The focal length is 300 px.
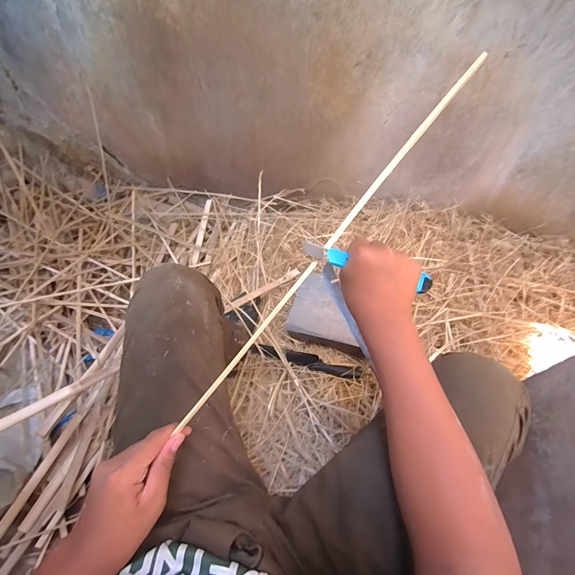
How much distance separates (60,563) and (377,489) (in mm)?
311

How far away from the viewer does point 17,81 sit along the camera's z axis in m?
1.038

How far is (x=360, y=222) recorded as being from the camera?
994 mm

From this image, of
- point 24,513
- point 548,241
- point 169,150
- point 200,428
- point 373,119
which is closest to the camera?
point 200,428

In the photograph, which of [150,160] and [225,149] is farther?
[150,160]

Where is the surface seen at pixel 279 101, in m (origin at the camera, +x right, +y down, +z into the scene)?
(-0.024, -0.531, 0.863)

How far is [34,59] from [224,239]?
0.826 meters

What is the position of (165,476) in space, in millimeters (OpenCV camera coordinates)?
(-129, 200, 320)

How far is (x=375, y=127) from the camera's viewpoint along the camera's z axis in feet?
2.795

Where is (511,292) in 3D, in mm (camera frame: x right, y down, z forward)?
(617, 13, 835)

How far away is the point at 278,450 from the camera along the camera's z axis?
2.214 feet

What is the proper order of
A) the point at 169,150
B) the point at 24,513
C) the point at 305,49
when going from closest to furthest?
the point at 24,513
the point at 305,49
the point at 169,150

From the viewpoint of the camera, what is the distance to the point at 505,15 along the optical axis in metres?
0.601

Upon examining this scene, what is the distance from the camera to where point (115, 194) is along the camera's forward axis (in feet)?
4.095

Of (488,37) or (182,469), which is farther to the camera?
(488,37)

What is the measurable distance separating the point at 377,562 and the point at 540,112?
93.3cm

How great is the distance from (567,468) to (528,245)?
69.9cm

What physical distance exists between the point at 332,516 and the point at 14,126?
1.665 meters

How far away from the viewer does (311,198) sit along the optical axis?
1.069 m

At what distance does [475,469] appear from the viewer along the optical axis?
0.862 ft

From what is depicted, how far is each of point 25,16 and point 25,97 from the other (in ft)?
0.921

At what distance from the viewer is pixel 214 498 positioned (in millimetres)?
373

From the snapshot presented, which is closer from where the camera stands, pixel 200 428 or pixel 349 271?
pixel 349 271
